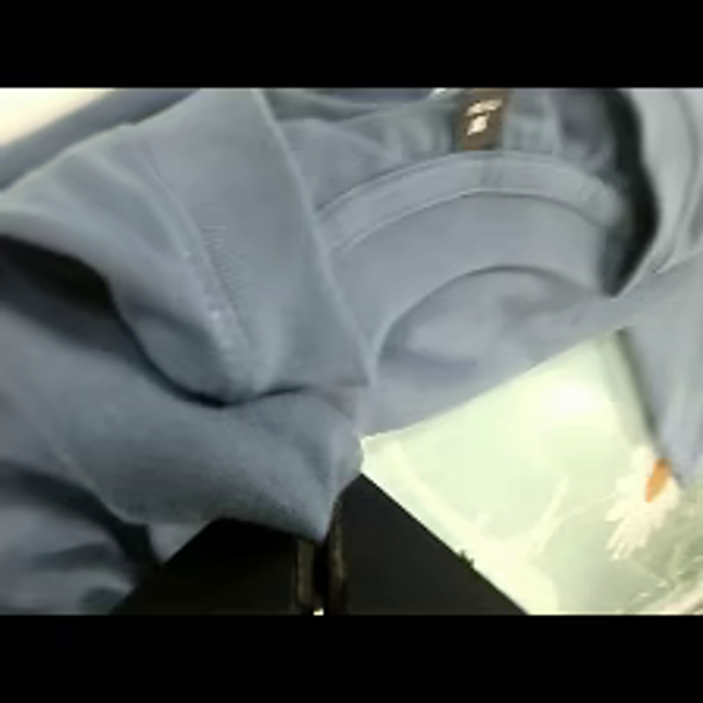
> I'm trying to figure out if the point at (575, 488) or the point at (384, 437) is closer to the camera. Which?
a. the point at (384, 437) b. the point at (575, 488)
a
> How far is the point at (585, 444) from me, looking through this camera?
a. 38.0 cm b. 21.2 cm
a
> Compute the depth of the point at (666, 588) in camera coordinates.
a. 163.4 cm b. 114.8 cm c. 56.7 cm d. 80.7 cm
c
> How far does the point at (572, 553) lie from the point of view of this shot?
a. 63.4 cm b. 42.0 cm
b
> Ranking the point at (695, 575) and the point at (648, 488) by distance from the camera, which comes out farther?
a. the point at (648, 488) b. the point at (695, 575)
b
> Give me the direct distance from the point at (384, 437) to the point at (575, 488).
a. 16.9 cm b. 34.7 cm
a
